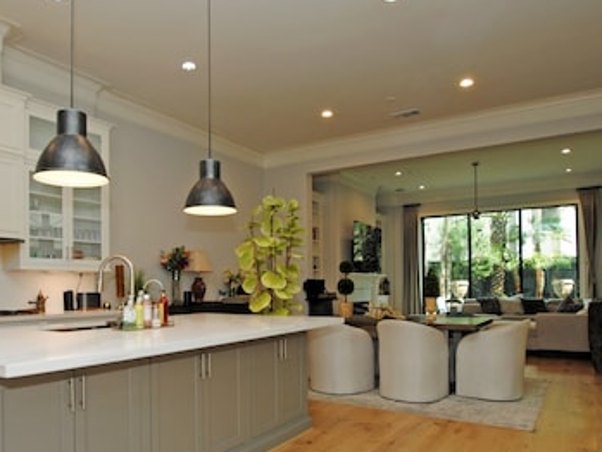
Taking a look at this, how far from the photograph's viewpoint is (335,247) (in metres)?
9.68

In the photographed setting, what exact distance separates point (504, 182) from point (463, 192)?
2.92 ft

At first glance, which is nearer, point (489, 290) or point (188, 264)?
point (188, 264)

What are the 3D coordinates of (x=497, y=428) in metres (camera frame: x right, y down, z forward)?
(1.53, 1.61, 4.00)

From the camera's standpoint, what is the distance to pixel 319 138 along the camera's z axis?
25.0ft

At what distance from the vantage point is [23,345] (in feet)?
6.78

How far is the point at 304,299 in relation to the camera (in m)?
8.02

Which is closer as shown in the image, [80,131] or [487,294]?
[80,131]

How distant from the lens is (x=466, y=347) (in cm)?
507

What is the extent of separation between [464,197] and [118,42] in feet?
30.2

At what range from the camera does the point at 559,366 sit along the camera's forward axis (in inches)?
286

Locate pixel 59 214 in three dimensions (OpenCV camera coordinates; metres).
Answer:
(-2.35, -0.11, 4.66)

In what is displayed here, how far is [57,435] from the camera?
1.92 meters

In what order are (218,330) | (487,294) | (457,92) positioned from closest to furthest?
(218,330) → (457,92) → (487,294)

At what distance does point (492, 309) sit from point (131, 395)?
8.72 meters

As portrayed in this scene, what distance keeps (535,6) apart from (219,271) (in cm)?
477

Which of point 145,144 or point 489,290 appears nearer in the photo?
point 145,144

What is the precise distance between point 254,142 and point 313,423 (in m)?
4.74

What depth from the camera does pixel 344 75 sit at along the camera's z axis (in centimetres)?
542

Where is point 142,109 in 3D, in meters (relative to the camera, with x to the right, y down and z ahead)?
(-1.93, -1.38, 6.02)

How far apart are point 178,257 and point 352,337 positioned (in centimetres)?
247

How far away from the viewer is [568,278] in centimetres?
1108

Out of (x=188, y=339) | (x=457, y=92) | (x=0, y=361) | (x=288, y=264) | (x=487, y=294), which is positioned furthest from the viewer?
(x=487, y=294)
